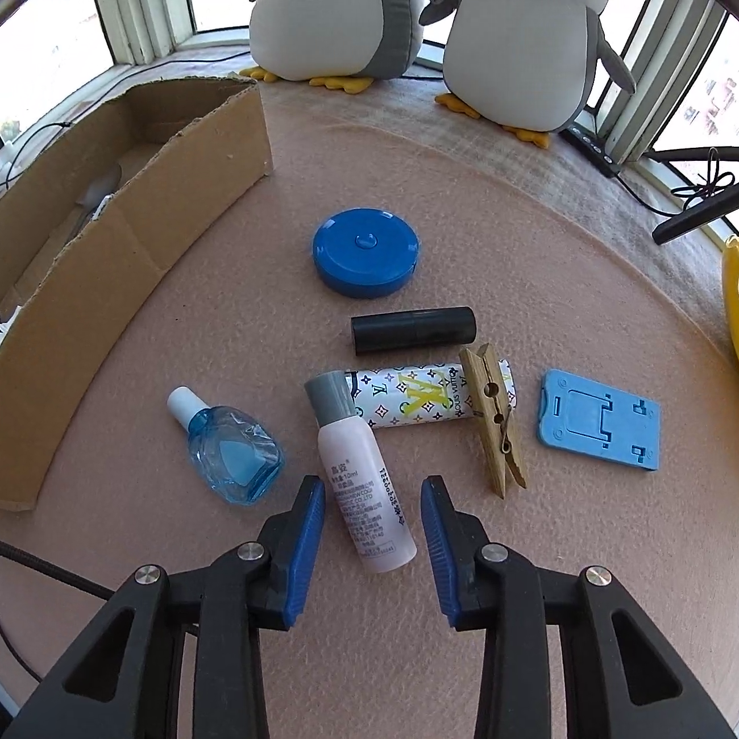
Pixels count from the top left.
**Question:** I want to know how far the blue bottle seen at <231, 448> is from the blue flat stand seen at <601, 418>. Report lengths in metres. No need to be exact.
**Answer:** Around 0.16 metres.

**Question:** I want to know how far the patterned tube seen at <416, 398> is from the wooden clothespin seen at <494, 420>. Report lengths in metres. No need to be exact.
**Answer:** Around 0.03 metres.

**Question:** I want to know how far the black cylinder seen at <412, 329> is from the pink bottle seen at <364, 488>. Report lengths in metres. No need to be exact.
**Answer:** Around 0.07 metres.

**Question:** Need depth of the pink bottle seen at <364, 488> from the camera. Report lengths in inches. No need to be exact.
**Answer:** Around 4 inches.

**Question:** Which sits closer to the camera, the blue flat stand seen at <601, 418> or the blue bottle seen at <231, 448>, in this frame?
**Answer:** The blue bottle.

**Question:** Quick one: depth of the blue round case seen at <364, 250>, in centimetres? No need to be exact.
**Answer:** Around 15 centimetres.

